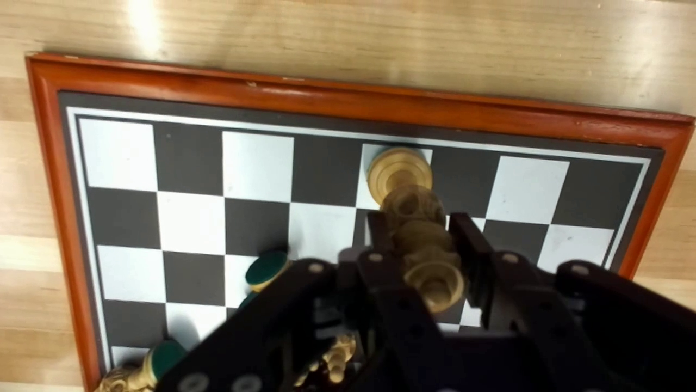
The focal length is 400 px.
Q1. distance camera the surface at (450, 191)
I need it in m.
A1. About 0.237 m.

Q2. Which is nearest the camera out of the chessboard located at (325, 98) and the surface at (499, 297)?
A2. The surface at (499, 297).

Q3. Tell me if the surface at (171, 181) is nearer to the camera than 0.1 m. Return a boolean.
A3. False

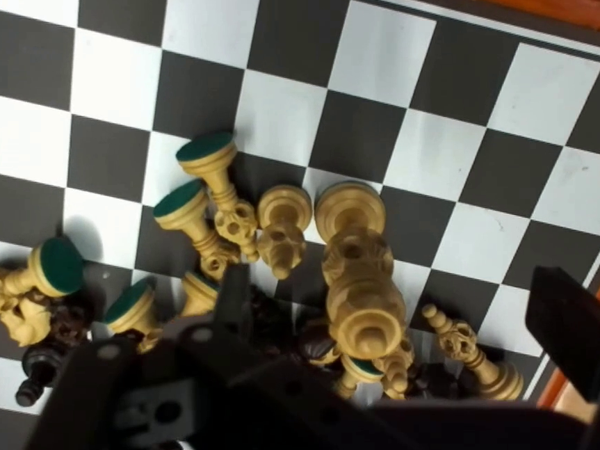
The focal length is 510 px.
Q4. distance camera the checkered board located at (477, 164)
I need it in m.
A4. About 0.255 m.

Q5. Which is nearest the camera out of the surface at (322, 231) and the surface at (363, 261)?
A5. The surface at (363, 261).

Q6. Tell me if the surface at (534, 437) is nearer to the camera than 0.04 m. Return a boolean.
A6. False

